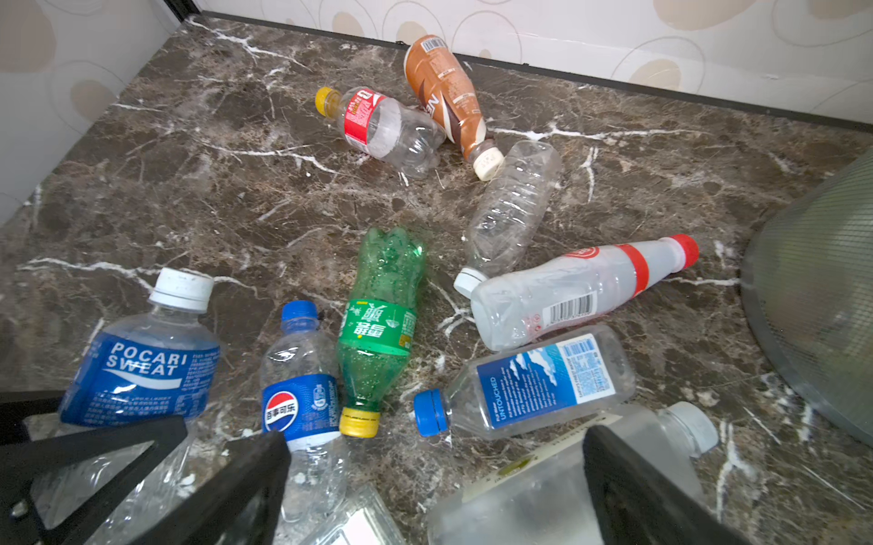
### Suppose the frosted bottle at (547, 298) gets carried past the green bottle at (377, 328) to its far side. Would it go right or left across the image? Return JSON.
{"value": "left"}

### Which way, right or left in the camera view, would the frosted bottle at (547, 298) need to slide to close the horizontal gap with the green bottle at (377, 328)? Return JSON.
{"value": "left"}

